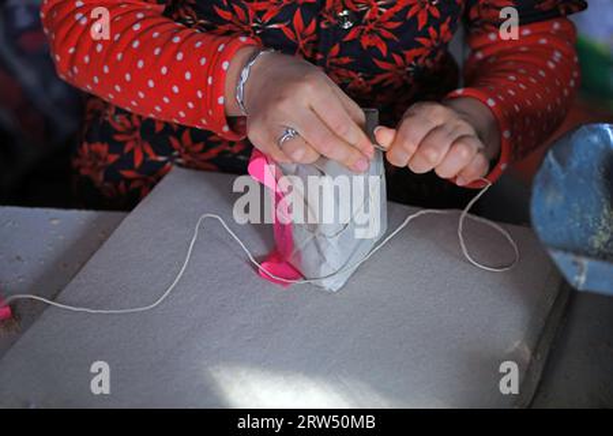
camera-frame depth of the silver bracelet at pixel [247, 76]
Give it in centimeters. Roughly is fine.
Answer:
about 95 cm
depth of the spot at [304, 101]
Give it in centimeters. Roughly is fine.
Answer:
about 88 cm
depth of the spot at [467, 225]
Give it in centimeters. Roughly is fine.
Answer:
about 98 cm
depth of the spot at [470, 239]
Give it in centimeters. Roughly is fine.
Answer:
about 97 cm
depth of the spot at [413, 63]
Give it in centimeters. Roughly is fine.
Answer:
about 109 cm
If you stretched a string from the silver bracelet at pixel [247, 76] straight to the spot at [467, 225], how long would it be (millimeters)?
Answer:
about 232 mm
